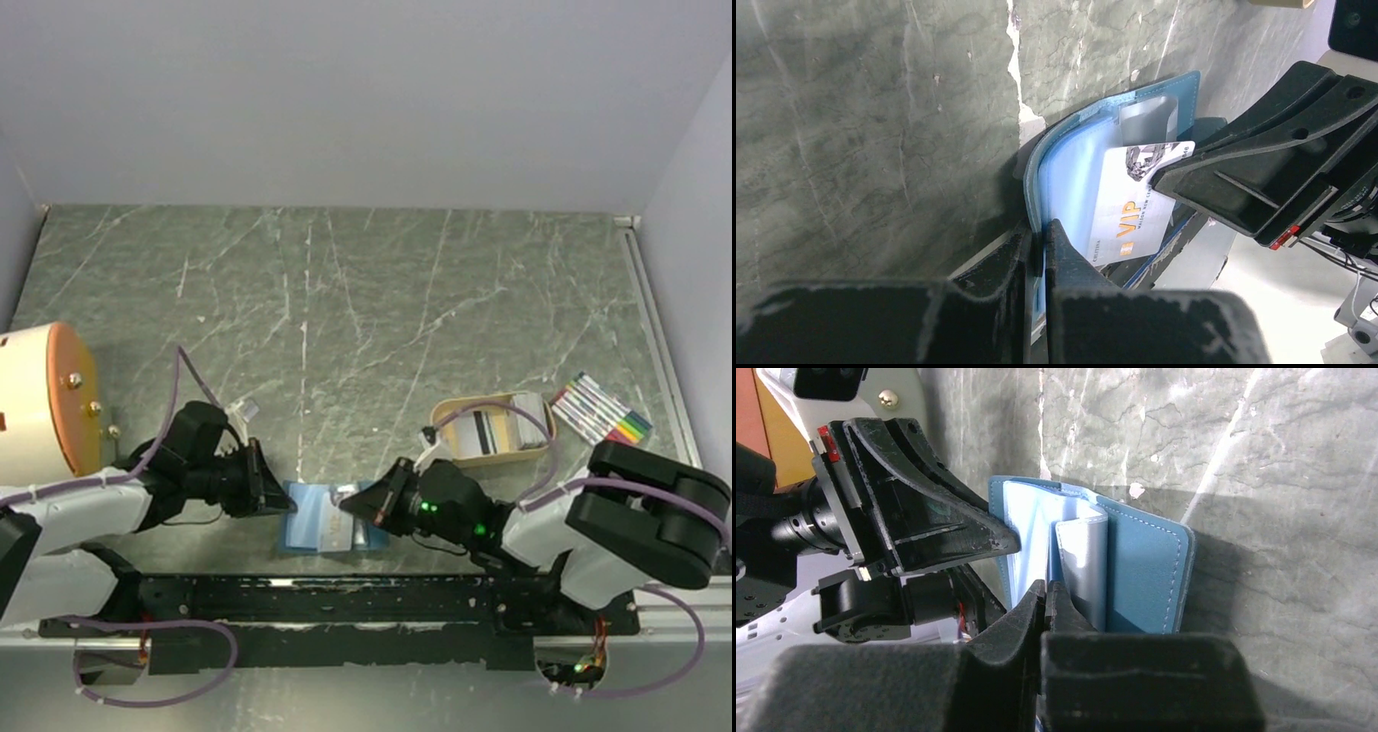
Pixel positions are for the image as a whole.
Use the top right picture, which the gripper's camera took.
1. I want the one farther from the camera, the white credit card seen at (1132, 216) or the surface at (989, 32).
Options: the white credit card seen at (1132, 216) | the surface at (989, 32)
the white credit card seen at (1132, 216)
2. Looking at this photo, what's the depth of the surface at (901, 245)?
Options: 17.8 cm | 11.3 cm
11.3 cm
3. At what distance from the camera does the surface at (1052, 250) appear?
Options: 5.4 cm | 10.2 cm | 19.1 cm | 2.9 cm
10.2 cm
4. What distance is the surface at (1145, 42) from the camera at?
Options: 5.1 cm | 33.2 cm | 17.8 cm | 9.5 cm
17.8 cm
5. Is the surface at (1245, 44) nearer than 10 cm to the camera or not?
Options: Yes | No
No
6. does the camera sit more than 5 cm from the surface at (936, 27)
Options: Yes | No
Yes
